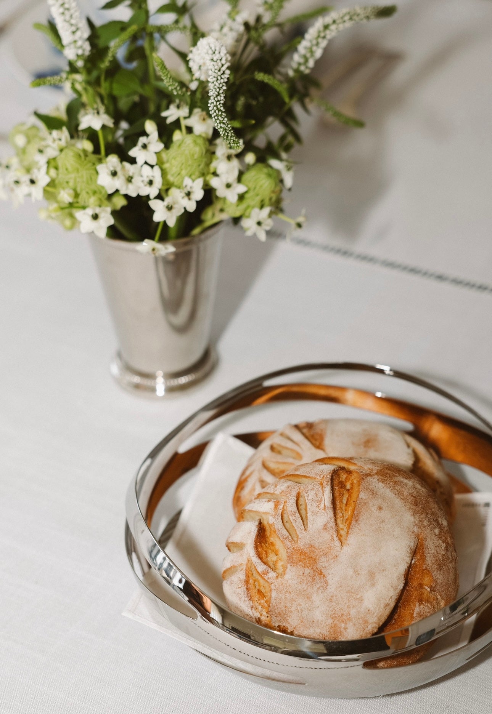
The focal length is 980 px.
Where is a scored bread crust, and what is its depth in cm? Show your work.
Location: (340, 552)
Endpoints: (224, 565), (452, 539)
Span in the image = sqrt((452 - 224)**2 + (565 - 539)**2) = 229 px
True span ~ 12.1 cm
Distance from the camera = focal length * true span / span in the image = 980 * 12.1 / 229 = 51.8 cm
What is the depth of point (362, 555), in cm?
50.9
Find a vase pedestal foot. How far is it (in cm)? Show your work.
Location: (159, 377)
Endpoints: (116, 380), (214, 367)
Span in the image = sqrt((214 - 116)**2 + (380 - 367)**2) = 99 px
True span ~ 7.5 cm
Distance from the camera = focal length * true span / span in the image = 980 * 7.5 / 99 = 74.2 cm
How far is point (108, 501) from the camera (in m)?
0.667
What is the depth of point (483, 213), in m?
0.935
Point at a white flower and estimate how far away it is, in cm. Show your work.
Location: (217, 78)
Endpoints: (204, 38), (229, 145)
Span in the image = sqrt((229 - 204)**2 + (145 - 38)**2) = 110 px
True span ~ 6.3 cm
Distance from the camera = focal length * true span / span in the image = 980 * 6.3 / 110 = 56.1 cm
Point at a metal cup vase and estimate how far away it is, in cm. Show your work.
Location: (160, 310)
Endpoints: (161, 396), (173, 241)
Span in the image = sqrt((173 - 161)**2 + (396 - 241)**2) = 155 px
True span ~ 11.4 cm
Distance from the camera = focal length * true span / span in the image = 980 * 11.4 / 155 = 72.1 cm
